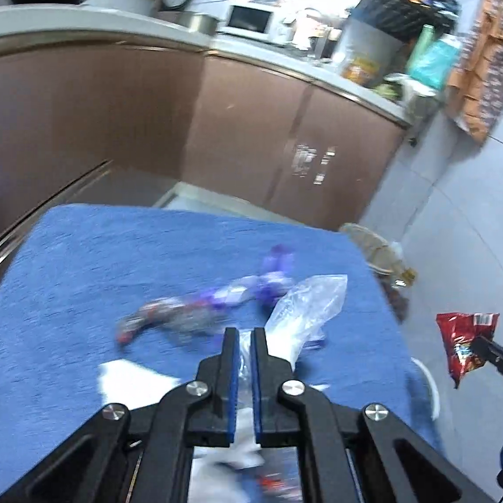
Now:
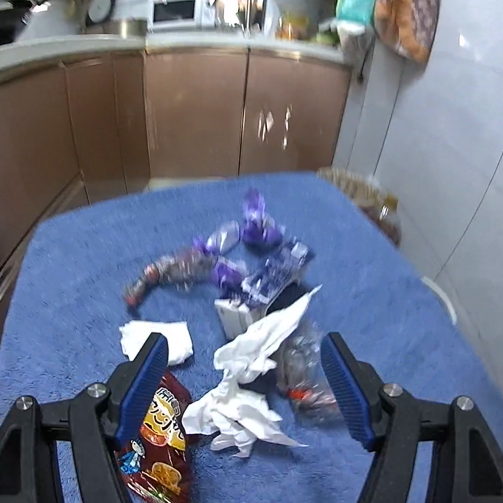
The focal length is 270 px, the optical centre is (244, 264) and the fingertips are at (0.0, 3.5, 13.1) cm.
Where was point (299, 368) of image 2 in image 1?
[275, 462]
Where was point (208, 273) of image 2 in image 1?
[212, 329]
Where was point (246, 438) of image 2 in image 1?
out of view
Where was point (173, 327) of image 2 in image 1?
[160, 379]
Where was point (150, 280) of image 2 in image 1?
[149, 319]
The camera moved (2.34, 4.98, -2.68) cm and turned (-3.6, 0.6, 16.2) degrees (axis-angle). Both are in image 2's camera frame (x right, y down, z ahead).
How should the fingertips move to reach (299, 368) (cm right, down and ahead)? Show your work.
Match in image 1: (275, 462)
Lens distortion: too large to triangulate
Depth ≈ 22.2 cm
Right of the camera ≈ 4.8 cm
Down from the camera ≈ 9.2 cm
From the fingertips = (right, down, depth) − fingertips = (4.8, 9.2, 22.2) − (0.0, 3.5, 13.1) = (4.8, 5.7, 9.1) cm
Would the fingertips close on that exact spot? no
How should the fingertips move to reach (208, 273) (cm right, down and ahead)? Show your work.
Match in image 1: (212, 329)
Lens distortion: small
With the camera's turn undone = (212, 329) rotated by (3.6, -0.6, -16.2) degrees = (226, 318)
Shift in y = 318 − 273 = 45 px
Pixels from centre = 318 − 264 = 54 px
Depth = (focal length × move down − pixels from centre × move ahead) ÷ shift = (270 × 4.98 − 54 × (-2.68)) ÷ 45 = (1344.6 − (-144.72)) ÷ 45 = 1489.32 ÷ 45 = 33.1 cm
Right of the camera = (x − centre x) × depth ÷ focal length = (208 − 244) × 33.1 ÷ 270 = -4.4 cm
Down from the camera = (y − centre y) × depth ÷ focal length = (273 − 264) × 33.1 ÷ 270 = 1.1 cm
From the fingertips = (right, down, depth) − fingertips = (-4.4, 1.1, 33.1) − (0.0, 3.5, 13.1) = (-4.4, -2.4, 20.0) cm
Would the fingertips close on that exact spot? no
